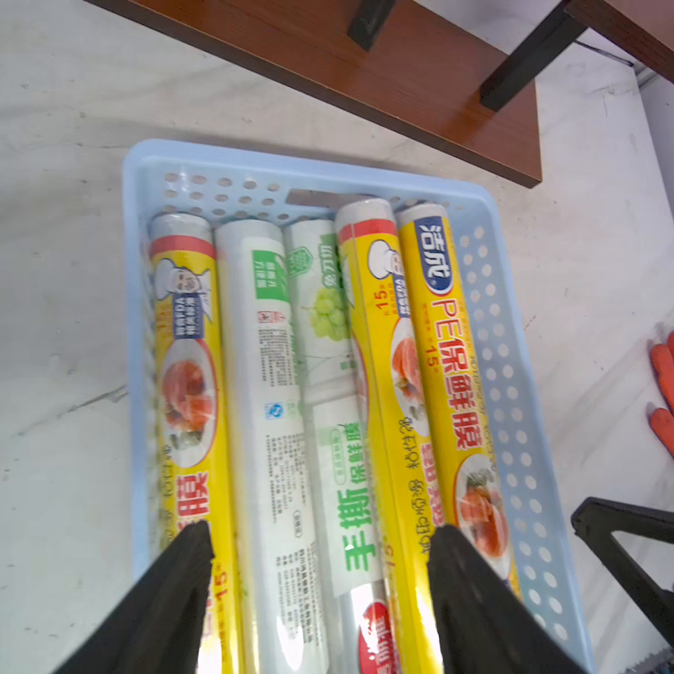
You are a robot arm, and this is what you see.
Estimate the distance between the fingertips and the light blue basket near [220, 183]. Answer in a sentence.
The light blue basket is 19.2 cm away.
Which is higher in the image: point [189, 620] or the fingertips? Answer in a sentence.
In the image, the fingertips appear higher than point [189, 620].
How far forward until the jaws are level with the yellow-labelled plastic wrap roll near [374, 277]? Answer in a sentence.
It's 17.2 cm.
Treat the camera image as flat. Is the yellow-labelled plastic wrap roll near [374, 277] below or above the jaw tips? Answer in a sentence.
In the camera image, the yellow-labelled plastic wrap roll near [374, 277] is above the jaw tips.
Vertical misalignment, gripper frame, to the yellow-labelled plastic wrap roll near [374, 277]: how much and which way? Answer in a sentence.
Shift 0.7 cm up to line up.
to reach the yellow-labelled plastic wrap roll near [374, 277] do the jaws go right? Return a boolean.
true
